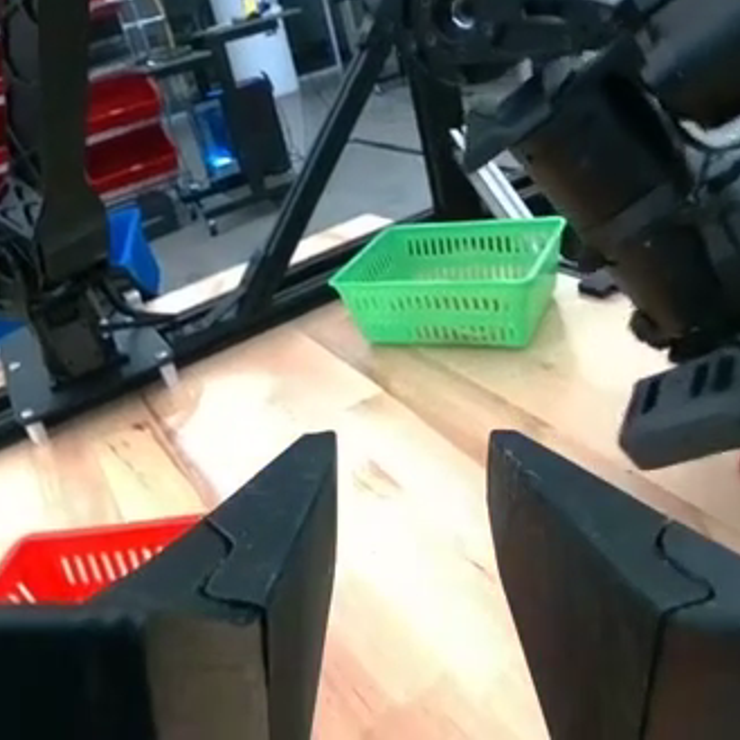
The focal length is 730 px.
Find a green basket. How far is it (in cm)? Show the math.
Position in the image: (446, 286)
Endpoints: (331, 283), (552, 283)
Apparent span = 552 - 331 = 221 px
Real span ≈ 15.8 cm
Distance = focal length * real span / apparent span = 730 * 15.8 / 221 = 52.2 cm
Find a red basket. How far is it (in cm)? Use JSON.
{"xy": [61, 567], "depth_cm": 33.7}
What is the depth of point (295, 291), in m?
0.636
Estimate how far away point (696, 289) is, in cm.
29.9
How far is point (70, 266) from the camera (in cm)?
52.8
